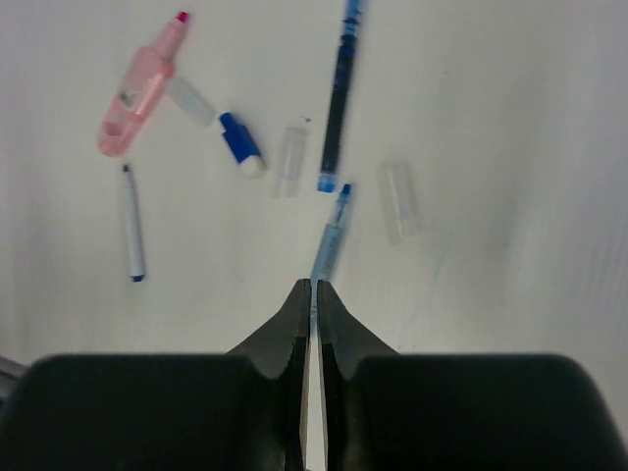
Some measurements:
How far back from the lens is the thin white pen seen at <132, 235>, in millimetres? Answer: 288 millimetres
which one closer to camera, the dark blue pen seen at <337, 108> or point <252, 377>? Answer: point <252, 377>
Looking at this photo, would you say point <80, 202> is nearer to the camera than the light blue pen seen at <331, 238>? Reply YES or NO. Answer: NO
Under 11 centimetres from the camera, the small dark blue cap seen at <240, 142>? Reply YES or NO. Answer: NO
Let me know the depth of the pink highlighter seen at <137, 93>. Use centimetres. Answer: 25.7 centimetres
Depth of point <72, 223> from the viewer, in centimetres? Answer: 32.0 centimetres
